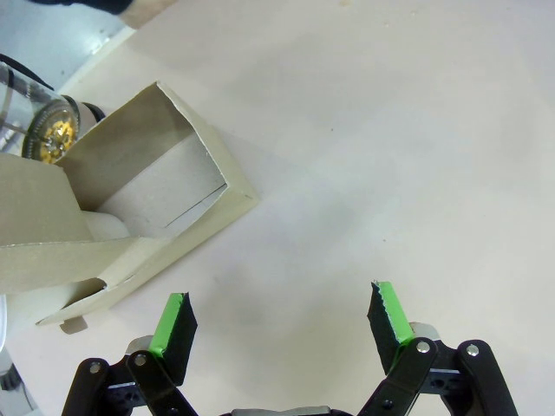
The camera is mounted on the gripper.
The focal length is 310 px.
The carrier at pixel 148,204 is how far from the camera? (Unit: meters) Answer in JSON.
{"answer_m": 0.259}
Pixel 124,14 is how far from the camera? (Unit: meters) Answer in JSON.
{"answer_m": 0.284}
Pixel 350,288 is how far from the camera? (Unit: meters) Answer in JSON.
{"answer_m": 0.232}
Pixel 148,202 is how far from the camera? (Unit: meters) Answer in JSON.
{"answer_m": 0.260}
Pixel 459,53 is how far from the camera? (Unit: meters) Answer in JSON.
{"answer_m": 0.230}
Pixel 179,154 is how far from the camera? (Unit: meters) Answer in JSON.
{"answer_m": 0.259}
